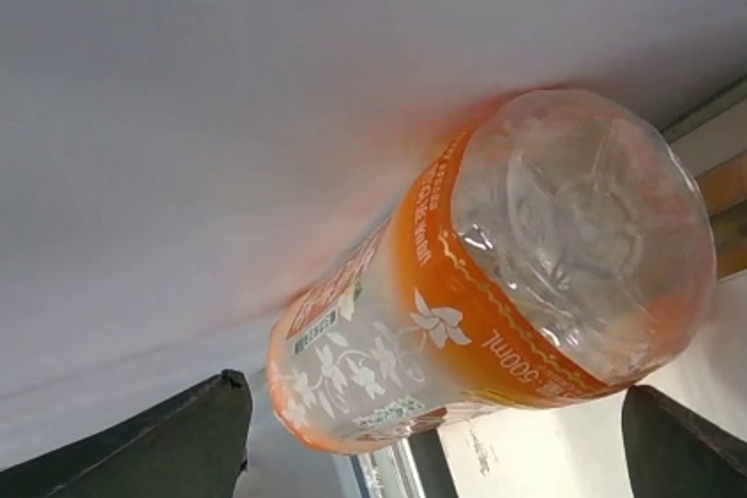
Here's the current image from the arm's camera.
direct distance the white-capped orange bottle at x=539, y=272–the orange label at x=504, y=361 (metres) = 0.020
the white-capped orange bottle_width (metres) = 0.054
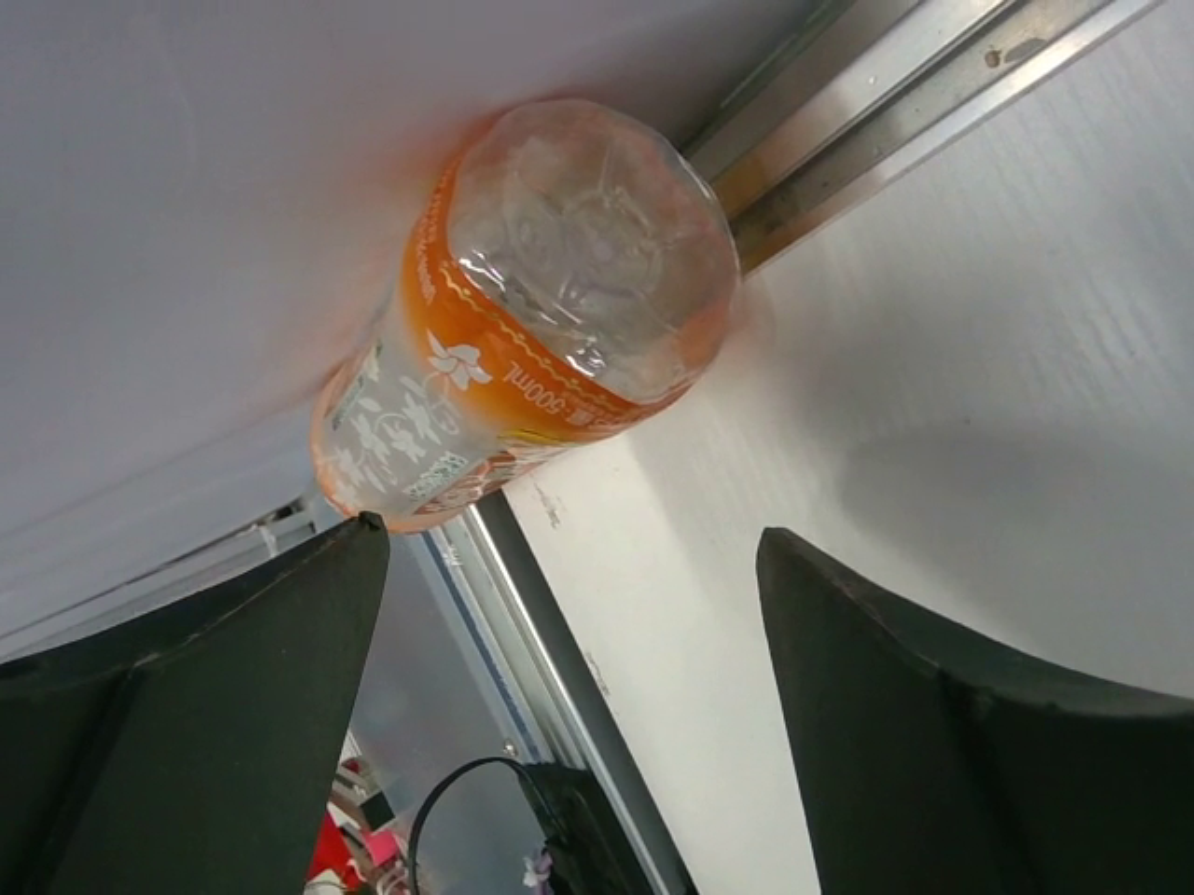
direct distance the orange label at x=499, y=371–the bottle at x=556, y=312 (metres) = 0.017
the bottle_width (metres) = 0.057
